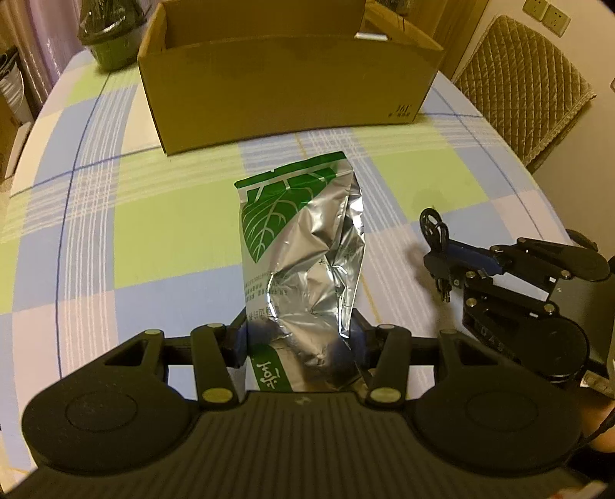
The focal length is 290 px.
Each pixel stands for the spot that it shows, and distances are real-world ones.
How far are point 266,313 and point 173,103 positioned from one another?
8.52 inches

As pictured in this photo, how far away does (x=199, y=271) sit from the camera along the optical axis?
224 mm

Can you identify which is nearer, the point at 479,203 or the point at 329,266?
the point at 329,266

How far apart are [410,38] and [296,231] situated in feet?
1.104

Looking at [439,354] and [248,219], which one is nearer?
[439,354]

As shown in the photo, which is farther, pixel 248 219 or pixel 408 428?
pixel 248 219

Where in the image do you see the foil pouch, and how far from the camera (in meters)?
(304,250), 0.128 meters

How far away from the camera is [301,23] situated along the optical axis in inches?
13.96

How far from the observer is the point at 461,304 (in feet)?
0.780

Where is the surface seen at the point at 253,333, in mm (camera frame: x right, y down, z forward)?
(-22, 39, 124)

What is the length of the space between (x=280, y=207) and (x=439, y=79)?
52.3 cm

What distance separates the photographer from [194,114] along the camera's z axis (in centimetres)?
24.5

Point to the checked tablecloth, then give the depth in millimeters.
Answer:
(154, 238), 231 millimeters

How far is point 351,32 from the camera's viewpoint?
38.4 cm

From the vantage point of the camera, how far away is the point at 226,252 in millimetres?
236

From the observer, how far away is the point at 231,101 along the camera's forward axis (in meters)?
0.248

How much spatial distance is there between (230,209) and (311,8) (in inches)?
13.79

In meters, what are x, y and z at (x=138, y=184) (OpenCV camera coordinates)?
(-0.168, -0.063, 0.255)

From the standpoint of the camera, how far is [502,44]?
0.560m
